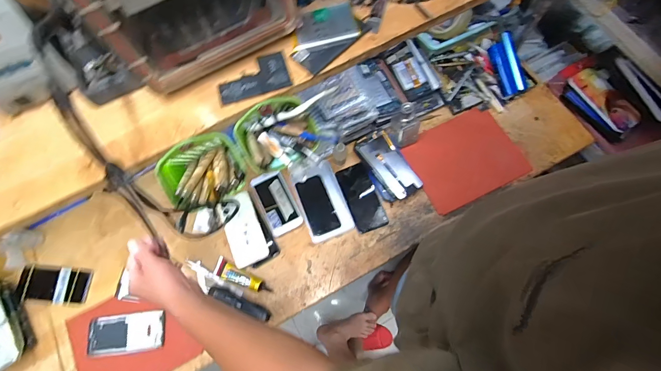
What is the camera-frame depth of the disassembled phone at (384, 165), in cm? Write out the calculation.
Opposite edges: (368, 136), (407, 197)
Actual span parallel to the image plane ~ 17.4 cm
Span in the image = sqrt((407 - 368)**2 + (197 - 136)**2) = 72 px
Focal length ~ 340 px
Depth = focal length * actual span / span in the image = 340 * 17.4 / 72 = 82.2 cm
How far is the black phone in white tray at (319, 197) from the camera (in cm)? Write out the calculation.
Opposite edges: (308, 168), (335, 237)
Actual span parallel to the image plane ~ 17.6 cm
Span in the image = sqrt((335 - 308)**2 + (237 - 168)**2) = 74 px
Depth = focal length * actual span / span in the image = 340 * 17.6 / 74 = 80.9 cm
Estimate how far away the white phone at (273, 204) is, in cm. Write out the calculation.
Opposite edges: (264, 174), (290, 231)
Actual span parallel to the image plane ~ 15.2 cm
Span in the image = sqrt((290 - 264)**2 + (231 - 174)**2) = 63 px
Depth = focal length * actual span / span in the image = 340 * 15.2 / 63 = 82.0 cm
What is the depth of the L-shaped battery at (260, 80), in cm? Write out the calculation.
Opposite edges: (218, 88), (287, 68)
Actual span parallel to the image plane ~ 9.6 cm
Span in the image = sqrt((287 - 218)**2 + (88 - 68)**2) = 72 px
Depth = focal length * actual span / span in the image = 340 * 9.6 / 72 = 45.3 cm
